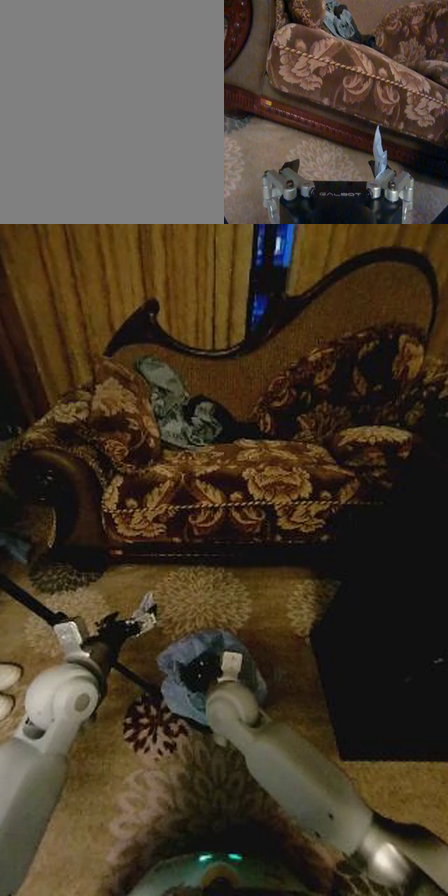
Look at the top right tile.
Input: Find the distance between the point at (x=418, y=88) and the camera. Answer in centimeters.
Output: 76.6
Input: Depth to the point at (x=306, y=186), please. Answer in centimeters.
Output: 13.2
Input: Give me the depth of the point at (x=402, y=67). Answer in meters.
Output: 0.826
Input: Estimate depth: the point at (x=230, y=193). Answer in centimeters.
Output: 56.6
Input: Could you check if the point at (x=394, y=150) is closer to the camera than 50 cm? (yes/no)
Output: no
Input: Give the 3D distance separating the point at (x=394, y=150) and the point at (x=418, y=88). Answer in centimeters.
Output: 33.8
